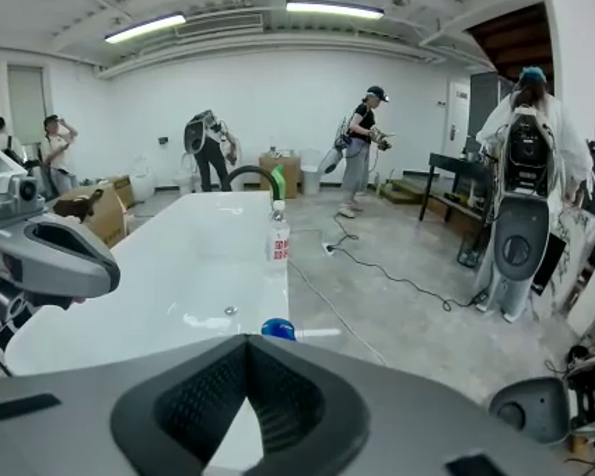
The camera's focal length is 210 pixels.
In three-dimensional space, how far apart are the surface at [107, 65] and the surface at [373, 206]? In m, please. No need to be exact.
The distance is about 5.37 m.
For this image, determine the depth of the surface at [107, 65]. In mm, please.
Estimated at 2230 mm.
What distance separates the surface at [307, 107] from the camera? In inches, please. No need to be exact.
Around 138 in.
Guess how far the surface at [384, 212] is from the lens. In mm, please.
Roughly 3051 mm from the viewpoint.
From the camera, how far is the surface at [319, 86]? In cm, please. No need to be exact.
It's roughly 337 cm from the lens.
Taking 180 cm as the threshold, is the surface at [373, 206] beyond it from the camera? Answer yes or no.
Yes.
